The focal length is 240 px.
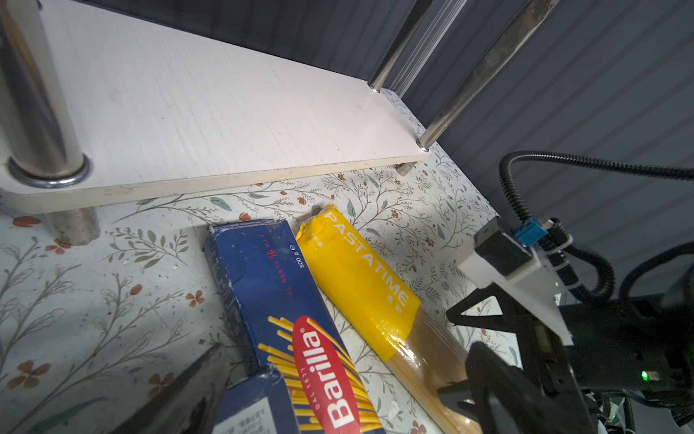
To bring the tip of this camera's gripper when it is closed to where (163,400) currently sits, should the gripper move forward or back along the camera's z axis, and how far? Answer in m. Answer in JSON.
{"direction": "back", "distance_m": 0.029}

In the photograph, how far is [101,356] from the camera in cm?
15.1

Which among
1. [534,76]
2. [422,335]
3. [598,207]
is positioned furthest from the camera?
[534,76]

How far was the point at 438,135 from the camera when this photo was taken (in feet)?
1.425

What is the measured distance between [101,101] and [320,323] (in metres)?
0.220

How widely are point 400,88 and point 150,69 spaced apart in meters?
0.776

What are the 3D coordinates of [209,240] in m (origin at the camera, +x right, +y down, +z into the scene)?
(-0.111, 0.018, 0.196)

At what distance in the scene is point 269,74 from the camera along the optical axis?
316 millimetres

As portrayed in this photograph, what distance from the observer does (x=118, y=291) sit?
0.172m

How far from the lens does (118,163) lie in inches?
6.13

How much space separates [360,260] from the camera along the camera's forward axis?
0.265 meters

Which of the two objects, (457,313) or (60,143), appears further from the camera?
(457,313)

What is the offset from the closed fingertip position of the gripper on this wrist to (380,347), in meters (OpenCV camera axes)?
(0.033, 0.067, 0.143)

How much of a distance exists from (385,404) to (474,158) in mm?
694

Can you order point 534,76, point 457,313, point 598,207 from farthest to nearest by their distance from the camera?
point 534,76
point 598,207
point 457,313

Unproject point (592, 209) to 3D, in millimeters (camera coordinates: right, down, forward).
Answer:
(585, -18, 579)

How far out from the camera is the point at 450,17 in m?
0.703

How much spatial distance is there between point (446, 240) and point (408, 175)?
14.9cm

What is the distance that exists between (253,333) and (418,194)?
1.301 ft

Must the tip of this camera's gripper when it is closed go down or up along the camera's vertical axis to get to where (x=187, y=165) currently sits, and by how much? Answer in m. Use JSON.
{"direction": "up", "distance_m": 0.087}

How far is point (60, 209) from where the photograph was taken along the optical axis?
13.8 cm

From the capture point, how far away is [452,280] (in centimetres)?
38.3

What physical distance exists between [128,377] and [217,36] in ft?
1.721

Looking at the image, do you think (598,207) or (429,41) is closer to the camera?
(598,207)

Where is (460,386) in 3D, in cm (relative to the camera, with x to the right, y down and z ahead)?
(9.6, 13.4, 20.6)

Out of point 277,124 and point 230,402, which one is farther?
point 277,124

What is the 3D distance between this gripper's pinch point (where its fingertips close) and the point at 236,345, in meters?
0.136
